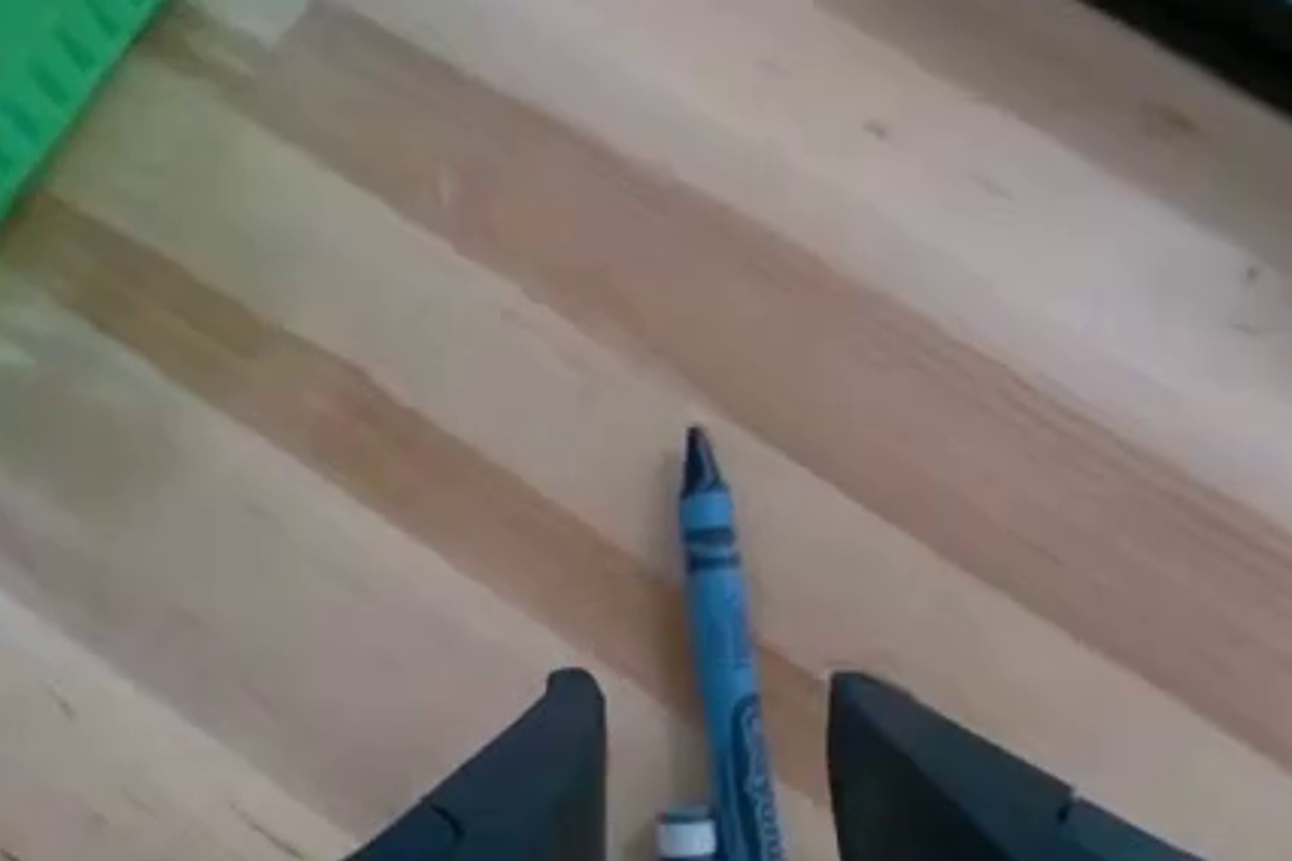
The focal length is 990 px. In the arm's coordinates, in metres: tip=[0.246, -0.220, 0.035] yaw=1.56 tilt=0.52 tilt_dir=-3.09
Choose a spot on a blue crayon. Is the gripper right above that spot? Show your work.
Blue crayon: at (717, 589)
Spot straight below the gripper: (716, 711)
Error right in the picture ≈ 0.000 m
Error up in the picture ≈ 0.018 m
Picture right, in the arm's axes = (cos(yaw), sin(yaw)) = (cos(1.56), sin(1.56)) = (0.011, 1.000)
Picture up, in the arm's axes = (-sin(yaw), cos(yaw)) = (-1.000, 0.011)
Move = error right * picture right + error up * picture up = 0.000 * (0.011, 1.000) + 0.018 * (-1.000, 0.011) = (-0.018, 0.000) m
New position = tip + move = (0.246, -0.220) + (-0.018, 0.000) = (0.228, -0.220) m
Length of the move = sqrt((-0.018)^2 + 0.000^2) = 0.018 m
Lined up (within 0.02 m)? 0.018 < 0.02, so yes
